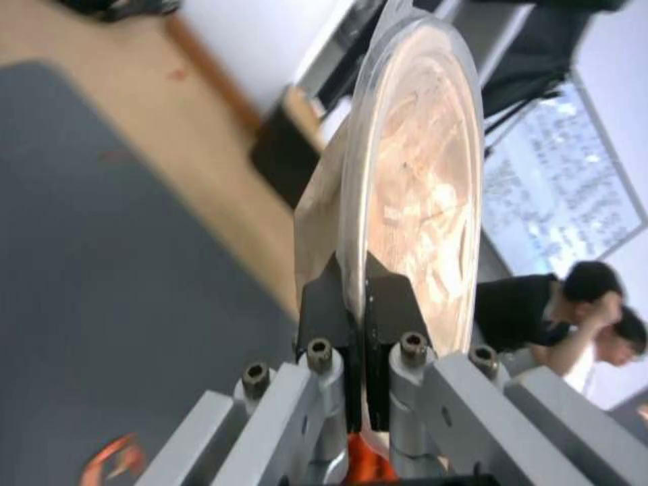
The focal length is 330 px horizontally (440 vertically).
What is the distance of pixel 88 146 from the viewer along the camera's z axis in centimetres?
17.2

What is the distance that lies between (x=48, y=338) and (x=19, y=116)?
85 mm

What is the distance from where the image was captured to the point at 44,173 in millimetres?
150

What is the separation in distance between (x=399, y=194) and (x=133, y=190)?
151mm

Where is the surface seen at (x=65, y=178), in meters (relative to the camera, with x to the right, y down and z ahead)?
(-0.123, -0.024, 0.157)

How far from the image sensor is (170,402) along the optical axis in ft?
0.487

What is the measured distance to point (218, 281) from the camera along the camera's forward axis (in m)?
0.197

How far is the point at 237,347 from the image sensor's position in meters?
0.186

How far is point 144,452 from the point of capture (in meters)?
0.134

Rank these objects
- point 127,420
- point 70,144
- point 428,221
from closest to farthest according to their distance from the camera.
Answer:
point 127,420, point 70,144, point 428,221

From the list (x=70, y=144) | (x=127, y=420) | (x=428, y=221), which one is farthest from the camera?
(x=428, y=221)

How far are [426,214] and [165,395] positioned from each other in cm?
16.3

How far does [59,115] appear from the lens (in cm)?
16.7

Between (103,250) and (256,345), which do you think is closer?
(103,250)

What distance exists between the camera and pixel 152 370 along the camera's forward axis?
0.488 feet

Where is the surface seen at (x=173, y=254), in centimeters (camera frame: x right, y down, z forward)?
(-8.3, 0.4, 18.2)

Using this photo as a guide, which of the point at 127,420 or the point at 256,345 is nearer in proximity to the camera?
the point at 127,420

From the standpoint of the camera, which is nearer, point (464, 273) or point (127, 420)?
point (127, 420)

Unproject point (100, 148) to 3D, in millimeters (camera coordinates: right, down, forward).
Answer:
(-120, -39, 176)

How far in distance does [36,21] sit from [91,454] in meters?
0.181

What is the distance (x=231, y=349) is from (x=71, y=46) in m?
0.166

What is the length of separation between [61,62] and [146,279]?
0.363 ft

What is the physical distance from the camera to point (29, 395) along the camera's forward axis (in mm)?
116
